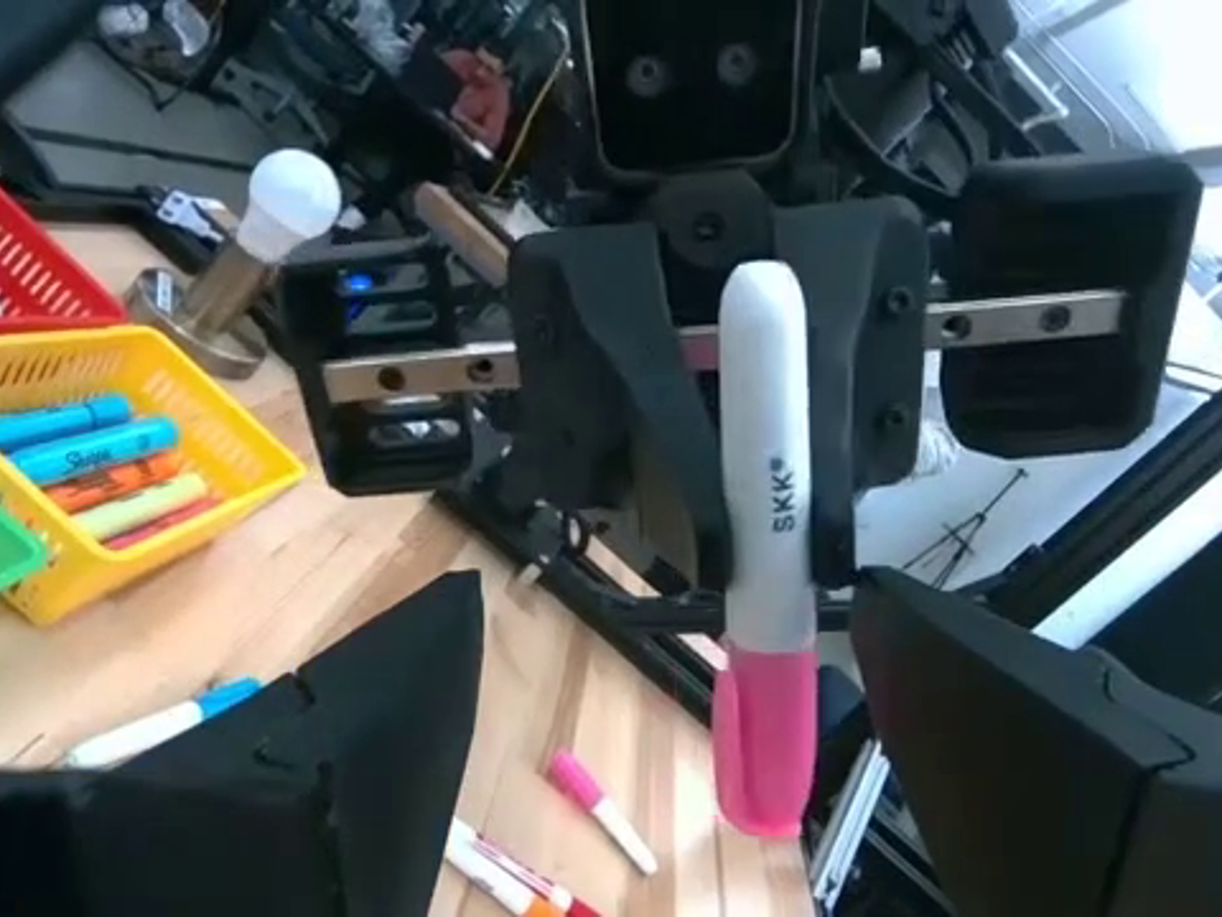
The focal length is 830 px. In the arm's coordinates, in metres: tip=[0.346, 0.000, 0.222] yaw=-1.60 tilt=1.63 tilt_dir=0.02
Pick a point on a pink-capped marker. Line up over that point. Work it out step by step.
Pink-capped marker: pixel (762, 717)
Going straight down, the gripper lands at: (677, 610)
Error right in the picture ≈ 0.021 m
Error up in the picture ≈ 0.001 m
Picture right, in the arm's axes = (cos(yaw), sin(yaw)) = (cos(-1.60), sin(-1.60)) = (-0.029, -1.000)
Picture up, in the arm's axes = (-sin(yaw), cos(yaw)) = (1.000, -0.029)
Move = error right × picture right + error up × picture up = 0.021 × (-0.029, -1.000) + 0.001 × (1.000, -0.029) = (0.000, -0.021) m
Target = tip + move = (0.346, 0.000) + (0.000, -0.021) = (0.346, -0.021) m
Length of the move = √(0.000² + (-0.021)²) = 0.021 m
Lined up already (within 0.02 m)? 0.021 ≥ 0.02, so no
